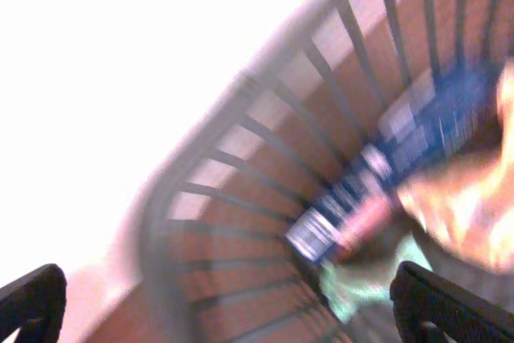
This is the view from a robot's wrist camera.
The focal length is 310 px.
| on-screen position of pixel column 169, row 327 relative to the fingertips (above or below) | Below. |
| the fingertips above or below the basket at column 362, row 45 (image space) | Below. |
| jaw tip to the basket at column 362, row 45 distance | 24.4 cm. |
